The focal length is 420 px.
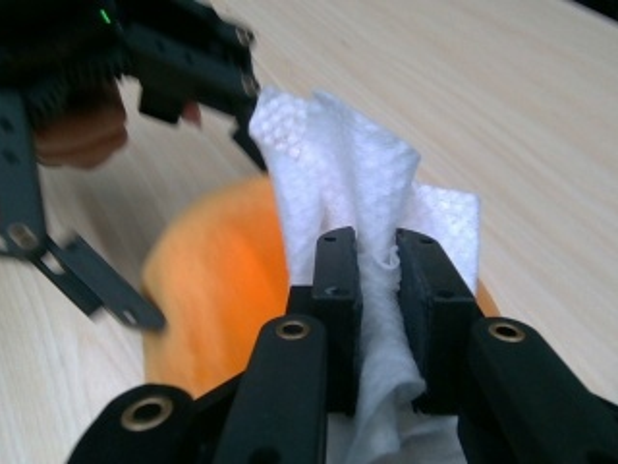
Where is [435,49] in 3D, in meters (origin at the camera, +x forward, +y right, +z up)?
(0.368, 0.113, 0.163)

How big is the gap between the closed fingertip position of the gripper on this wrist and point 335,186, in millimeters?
28

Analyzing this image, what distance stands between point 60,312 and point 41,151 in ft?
0.28

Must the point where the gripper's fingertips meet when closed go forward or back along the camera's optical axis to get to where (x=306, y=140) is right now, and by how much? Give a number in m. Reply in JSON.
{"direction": "forward", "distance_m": 0.030}

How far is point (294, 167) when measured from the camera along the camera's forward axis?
0.449 ft

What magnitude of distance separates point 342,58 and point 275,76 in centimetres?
6.2

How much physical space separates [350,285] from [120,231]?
0.21 metres

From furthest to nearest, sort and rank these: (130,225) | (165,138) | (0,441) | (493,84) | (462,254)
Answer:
(493,84)
(165,138)
(130,225)
(0,441)
(462,254)

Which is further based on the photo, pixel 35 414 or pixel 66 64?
pixel 35 414

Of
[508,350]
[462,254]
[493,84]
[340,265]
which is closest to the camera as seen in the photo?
[508,350]

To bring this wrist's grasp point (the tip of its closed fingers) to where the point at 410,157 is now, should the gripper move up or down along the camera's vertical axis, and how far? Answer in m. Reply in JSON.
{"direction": "up", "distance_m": 0.029}

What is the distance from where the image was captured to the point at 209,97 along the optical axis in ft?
0.54

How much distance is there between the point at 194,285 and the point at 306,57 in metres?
0.29

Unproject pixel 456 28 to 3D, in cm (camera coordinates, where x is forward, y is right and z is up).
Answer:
(39.1, 14.1, 19.4)

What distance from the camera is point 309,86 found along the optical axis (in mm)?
334

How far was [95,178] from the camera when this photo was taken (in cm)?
27.5

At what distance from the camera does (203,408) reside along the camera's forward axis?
6.2cm

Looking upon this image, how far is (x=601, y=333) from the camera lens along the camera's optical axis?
210 millimetres

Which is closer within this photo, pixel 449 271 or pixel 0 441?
pixel 449 271

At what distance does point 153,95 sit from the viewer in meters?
0.18

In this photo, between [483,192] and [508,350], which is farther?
[483,192]

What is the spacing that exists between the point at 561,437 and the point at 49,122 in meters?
0.19

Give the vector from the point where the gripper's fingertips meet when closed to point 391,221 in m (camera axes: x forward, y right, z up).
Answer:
(0.000, 0.007, 0.009)

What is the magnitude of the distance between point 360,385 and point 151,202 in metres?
0.22

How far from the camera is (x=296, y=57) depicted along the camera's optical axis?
1.175ft

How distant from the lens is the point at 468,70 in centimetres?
35.0

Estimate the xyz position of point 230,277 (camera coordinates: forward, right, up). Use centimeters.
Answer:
(11.6, -2.1, -1.2)
